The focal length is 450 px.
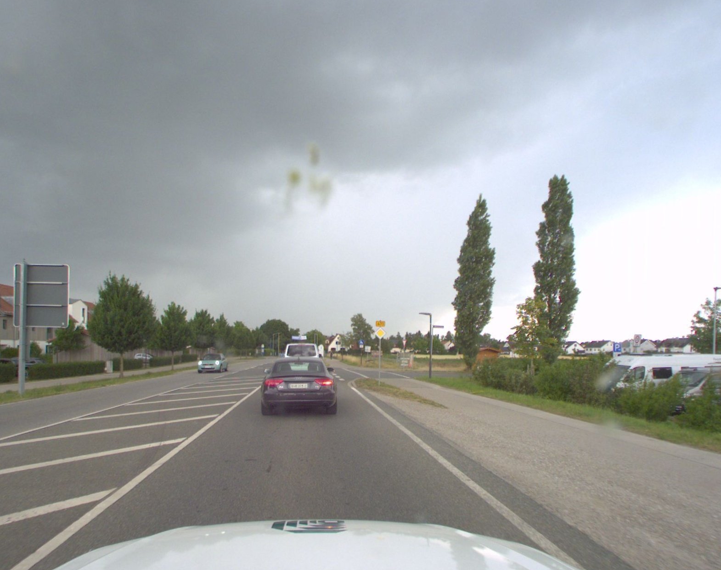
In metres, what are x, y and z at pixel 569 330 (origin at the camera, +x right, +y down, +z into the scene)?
(18.03, 4.20, 41.93)

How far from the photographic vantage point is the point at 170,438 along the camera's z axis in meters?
7.24

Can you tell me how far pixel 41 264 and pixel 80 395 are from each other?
24.0ft

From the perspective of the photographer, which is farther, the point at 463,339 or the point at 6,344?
the point at 6,344

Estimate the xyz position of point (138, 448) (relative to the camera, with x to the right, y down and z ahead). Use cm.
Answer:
(-359, 257, 649)

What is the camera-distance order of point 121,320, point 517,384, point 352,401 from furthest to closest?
point 121,320 → point 517,384 → point 352,401

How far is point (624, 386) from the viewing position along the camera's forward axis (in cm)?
1869

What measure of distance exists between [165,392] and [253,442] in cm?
1075

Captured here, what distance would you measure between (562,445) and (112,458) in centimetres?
753

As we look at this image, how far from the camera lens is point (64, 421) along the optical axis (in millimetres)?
9025

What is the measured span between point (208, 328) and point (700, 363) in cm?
4609

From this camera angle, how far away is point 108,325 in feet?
95.8

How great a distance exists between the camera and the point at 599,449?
7.95m

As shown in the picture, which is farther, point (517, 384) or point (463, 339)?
point (463, 339)

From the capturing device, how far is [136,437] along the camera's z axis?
24.0 feet

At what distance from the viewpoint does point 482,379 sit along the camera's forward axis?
2556 cm

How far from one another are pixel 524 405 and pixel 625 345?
62.7 ft

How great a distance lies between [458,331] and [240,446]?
3618 cm

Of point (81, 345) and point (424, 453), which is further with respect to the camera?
point (81, 345)

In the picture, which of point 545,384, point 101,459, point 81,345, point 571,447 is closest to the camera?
point 101,459

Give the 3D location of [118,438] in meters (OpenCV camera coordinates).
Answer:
(-4.30, 2.65, 7.12)

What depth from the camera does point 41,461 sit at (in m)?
5.60

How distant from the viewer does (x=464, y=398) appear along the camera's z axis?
55.1 ft
